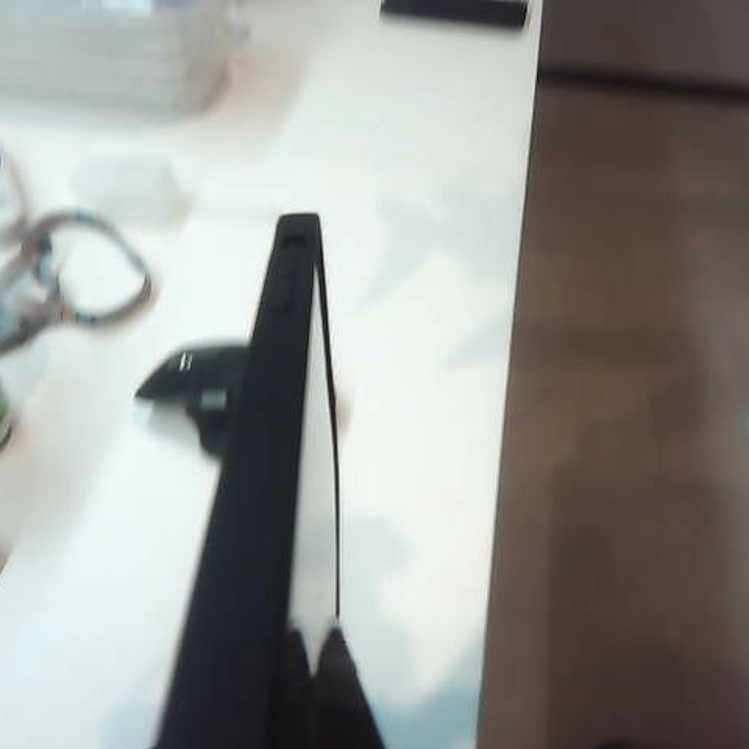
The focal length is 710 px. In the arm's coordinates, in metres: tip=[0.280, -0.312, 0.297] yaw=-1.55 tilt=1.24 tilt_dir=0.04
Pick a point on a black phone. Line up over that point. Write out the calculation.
Black phone: pixel (273, 484)
Spot straight below the gripper: (285, 659)
Offset right in the picture: about 0.000 m
Offset up in the picture: about 0.012 m
Picture right, in the arm's axes = (cos(yaw), sin(yaw)) = (cos(-1.55), sin(-1.55)) = (0.021, -1.000)
Picture up, in the arm's axes = (-sin(yaw), cos(yaw)) = (1.000, 0.021)
Move = offset right * picture right + offset up * picture up = 0.000 * (0.021, -1.000) + 0.012 * (1.000, 0.021) = (0.012, 0.000) m
New position = tip + move = (0.280, -0.312) + (0.012, 0.000) = (0.292, -0.312) m
Length of the move = sqrt(0.012^2 + 0.000^2) = 0.012 m
Already lined up (within 0.02 m)? 0.012 < 0.02, so yes
